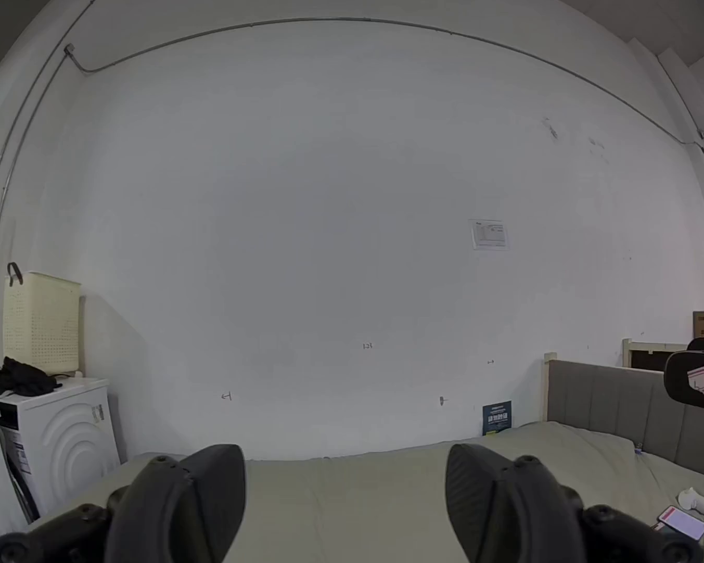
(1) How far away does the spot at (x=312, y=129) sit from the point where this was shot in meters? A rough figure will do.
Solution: 1.4 m.
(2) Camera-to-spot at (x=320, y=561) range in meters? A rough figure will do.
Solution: 0.5 m.
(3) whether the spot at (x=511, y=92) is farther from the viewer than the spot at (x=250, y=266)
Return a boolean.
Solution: True
